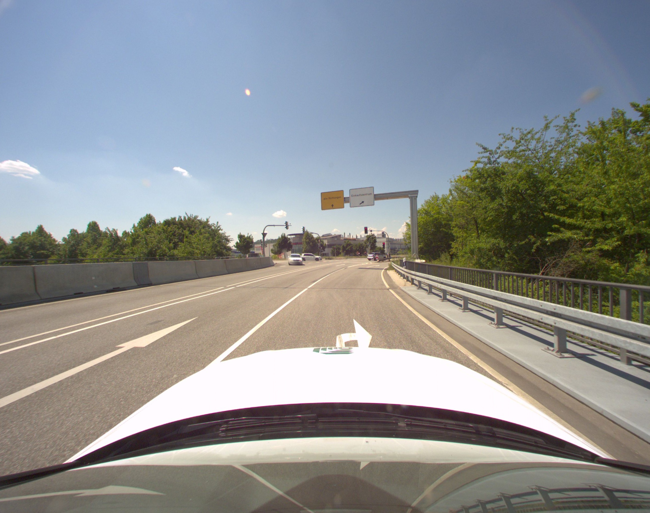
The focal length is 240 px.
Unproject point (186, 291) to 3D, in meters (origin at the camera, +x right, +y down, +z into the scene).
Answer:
(-6.05, 1.54, 10.28)

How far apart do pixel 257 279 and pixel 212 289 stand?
3867 millimetres

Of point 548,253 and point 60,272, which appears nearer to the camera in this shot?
point 60,272

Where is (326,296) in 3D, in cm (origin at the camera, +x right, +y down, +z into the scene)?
(-10, 152, 893)

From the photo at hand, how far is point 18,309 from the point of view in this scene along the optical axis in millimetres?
6999

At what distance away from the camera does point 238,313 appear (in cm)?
648

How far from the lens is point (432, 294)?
28.0 feet

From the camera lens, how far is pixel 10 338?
4522 millimetres

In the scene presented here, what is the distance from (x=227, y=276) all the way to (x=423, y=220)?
64.2 feet

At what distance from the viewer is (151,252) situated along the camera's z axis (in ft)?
60.5

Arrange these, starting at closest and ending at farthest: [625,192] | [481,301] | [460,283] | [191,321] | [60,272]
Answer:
[481,301], [191,321], [460,283], [60,272], [625,192]

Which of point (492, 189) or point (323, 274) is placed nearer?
point (492, 189)

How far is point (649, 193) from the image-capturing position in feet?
31.9

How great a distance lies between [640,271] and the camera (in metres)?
9.62

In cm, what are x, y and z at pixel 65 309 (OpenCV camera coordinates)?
(-747, 154, 688)

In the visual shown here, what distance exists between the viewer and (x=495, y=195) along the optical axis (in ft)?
47.9

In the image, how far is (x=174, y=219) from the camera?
102 ft

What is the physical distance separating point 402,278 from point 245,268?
1454cm

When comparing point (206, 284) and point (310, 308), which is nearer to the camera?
point (310, 308)

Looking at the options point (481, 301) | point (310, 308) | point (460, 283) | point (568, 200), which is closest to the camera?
point (481, 301)

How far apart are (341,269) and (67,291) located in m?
19.5

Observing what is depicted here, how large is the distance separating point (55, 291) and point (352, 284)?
1146 centimetres

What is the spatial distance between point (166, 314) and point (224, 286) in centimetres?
581
